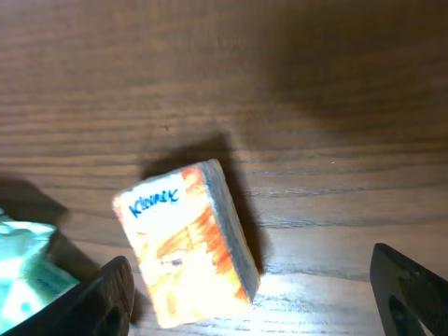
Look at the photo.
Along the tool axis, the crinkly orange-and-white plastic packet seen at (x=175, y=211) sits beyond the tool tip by 48 mm.
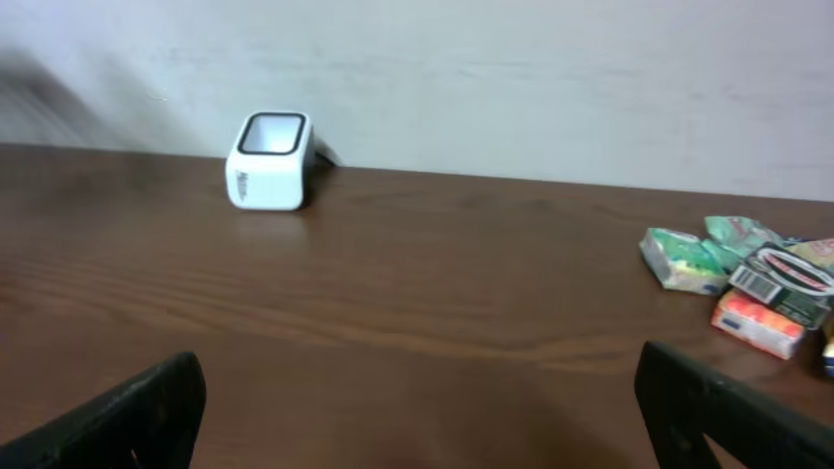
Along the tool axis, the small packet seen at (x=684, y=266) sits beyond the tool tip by 270 mm.
